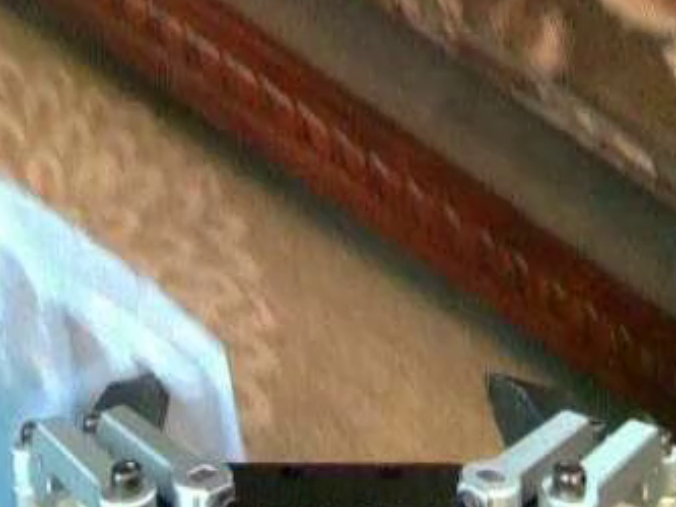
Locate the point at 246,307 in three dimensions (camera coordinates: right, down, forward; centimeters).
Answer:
(-8.8, 3.8, 63.4)

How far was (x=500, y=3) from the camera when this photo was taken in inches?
18.79

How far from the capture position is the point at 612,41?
1.577 ft

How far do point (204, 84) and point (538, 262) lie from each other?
352 millimetres

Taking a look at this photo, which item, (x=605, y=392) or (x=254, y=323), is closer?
(x=254, y=323)

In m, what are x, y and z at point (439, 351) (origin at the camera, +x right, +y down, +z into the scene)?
(0.108, 0.079, 0.738)

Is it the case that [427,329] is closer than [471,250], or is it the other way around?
[471,250]

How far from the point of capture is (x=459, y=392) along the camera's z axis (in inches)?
28.32

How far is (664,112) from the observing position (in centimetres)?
49.5

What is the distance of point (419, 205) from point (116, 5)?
32.2cm

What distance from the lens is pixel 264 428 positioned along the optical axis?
1.876ft

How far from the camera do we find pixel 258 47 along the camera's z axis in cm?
60.7

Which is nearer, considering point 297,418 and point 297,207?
point 297,418

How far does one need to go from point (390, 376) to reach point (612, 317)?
8.87 inches

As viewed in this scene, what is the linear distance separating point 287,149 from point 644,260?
35.5 centimetres

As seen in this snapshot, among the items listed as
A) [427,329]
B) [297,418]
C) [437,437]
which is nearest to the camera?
[297,418]

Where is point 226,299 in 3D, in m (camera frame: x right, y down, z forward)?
(-0.107, 0.032, 0.628)

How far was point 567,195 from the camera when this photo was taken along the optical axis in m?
0.641

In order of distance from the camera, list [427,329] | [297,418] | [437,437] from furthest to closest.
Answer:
[427,329] → [437,437] → [297,418]

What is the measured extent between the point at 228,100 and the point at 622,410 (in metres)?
0.477

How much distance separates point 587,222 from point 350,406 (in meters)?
0.263

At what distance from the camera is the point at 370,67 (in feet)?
1.994

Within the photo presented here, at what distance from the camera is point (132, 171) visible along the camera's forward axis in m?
0.652
